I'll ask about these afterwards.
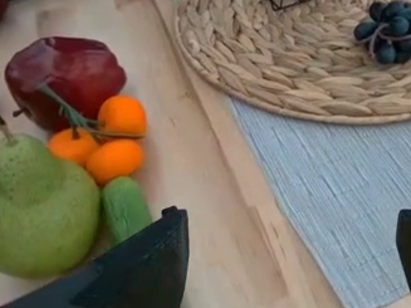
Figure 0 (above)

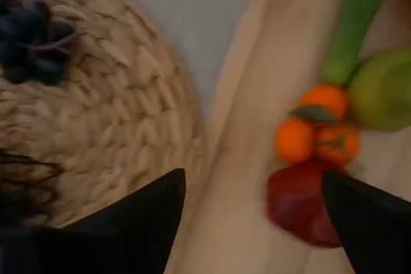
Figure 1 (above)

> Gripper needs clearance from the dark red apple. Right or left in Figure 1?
left
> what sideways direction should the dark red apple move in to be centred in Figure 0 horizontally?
right
